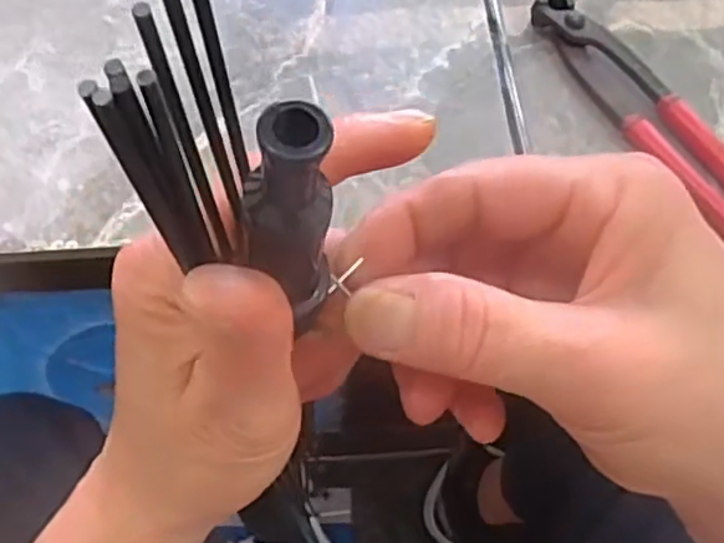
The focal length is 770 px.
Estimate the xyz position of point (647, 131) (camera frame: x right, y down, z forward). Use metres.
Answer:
(0.152, -0.074, 0.417)

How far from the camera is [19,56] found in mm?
433

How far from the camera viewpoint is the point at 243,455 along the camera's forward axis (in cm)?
19.3

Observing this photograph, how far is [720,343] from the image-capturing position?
0.580 feet

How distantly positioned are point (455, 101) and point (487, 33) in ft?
0.170

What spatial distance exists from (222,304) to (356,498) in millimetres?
952

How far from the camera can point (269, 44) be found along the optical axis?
446 mm

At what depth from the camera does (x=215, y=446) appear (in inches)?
7.56

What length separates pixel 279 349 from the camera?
16.8cm

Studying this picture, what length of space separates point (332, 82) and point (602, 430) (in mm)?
306

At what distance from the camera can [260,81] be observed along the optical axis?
0.433 meters

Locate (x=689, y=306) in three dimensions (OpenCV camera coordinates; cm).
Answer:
(7.6, 0.8, 18.0)

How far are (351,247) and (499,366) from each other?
49 mm

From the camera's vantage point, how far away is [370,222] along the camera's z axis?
19.8cm

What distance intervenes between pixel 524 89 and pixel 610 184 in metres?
0.264

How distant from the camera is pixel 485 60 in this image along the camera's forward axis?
0.446 meters

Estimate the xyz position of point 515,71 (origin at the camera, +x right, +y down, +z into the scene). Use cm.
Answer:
(8.7, -11.3, 44.3)
